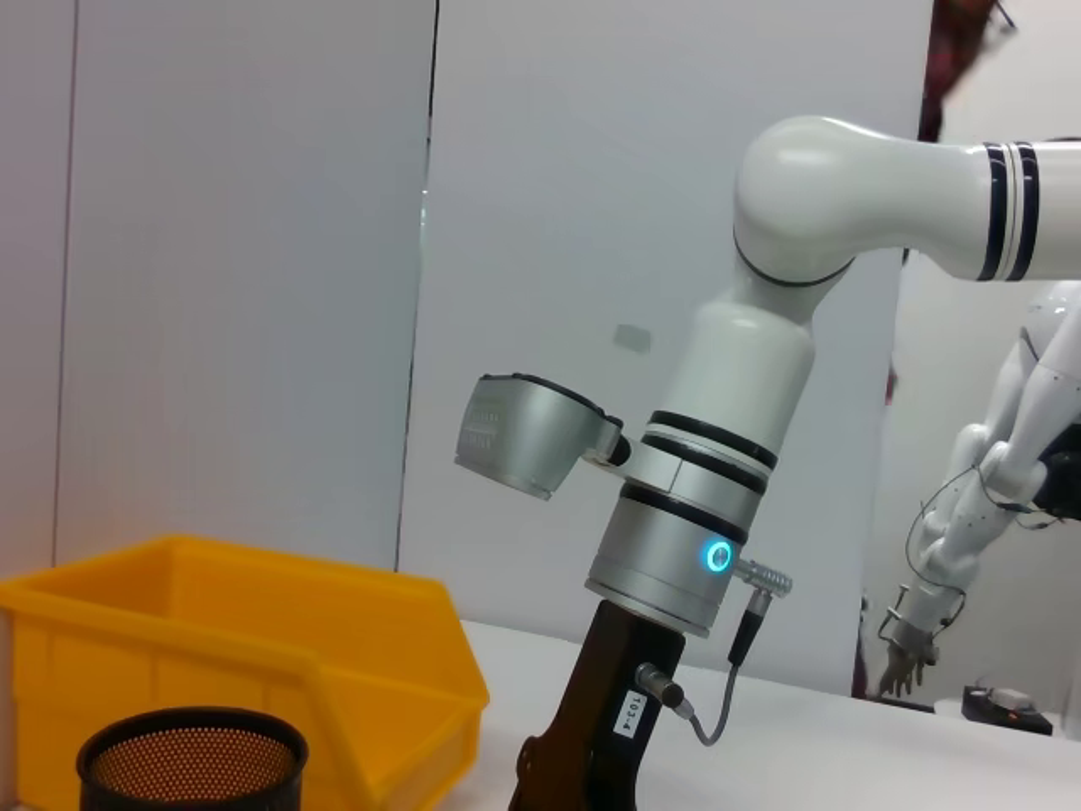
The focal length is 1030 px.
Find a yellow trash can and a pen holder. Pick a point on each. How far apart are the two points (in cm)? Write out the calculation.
Yellow trash can: at (254, 651), depth ≈ 46.5 cm
Pen holder: at (190, 759), depth ≈ 42.6 cm
Difference across the image ≈ 3.8 cm
Depth difference = 46.5 − 42.6 = 3.9 cm
Distance = √(difference across the image² + depth difference²) = √(3.8² + 3.9²) = 5.4 cm
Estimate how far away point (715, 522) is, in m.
0.457
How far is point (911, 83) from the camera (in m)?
0.789
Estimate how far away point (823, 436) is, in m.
0.824
